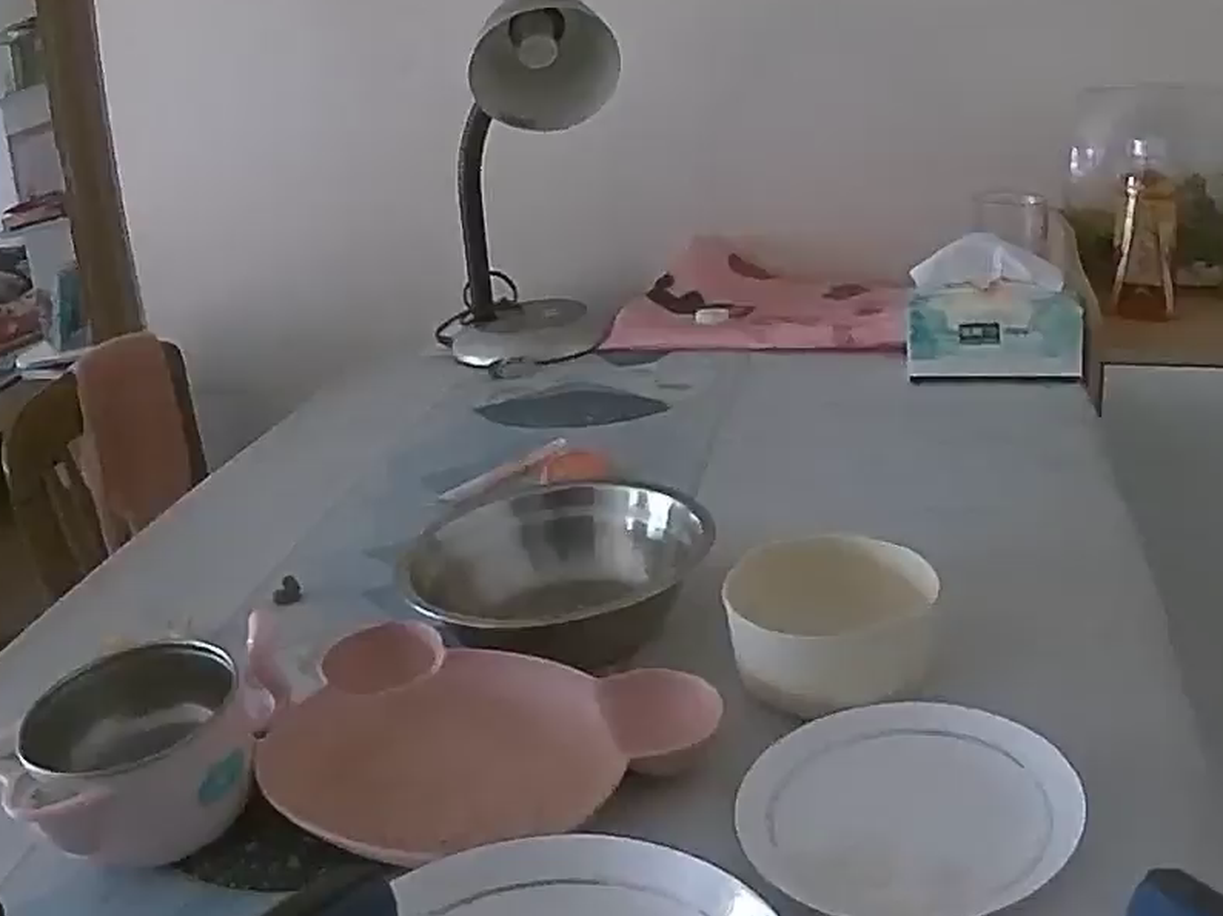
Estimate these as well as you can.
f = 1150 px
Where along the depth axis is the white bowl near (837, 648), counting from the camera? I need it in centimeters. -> 56 centimeters
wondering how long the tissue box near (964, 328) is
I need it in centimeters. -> 16 centimeters
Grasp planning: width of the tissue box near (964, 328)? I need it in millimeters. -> 87 millimeters
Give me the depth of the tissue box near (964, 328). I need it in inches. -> 40 inches
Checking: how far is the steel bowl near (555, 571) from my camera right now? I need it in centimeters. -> 72 centimeters
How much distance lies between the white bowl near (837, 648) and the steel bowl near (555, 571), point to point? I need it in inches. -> 9 inches
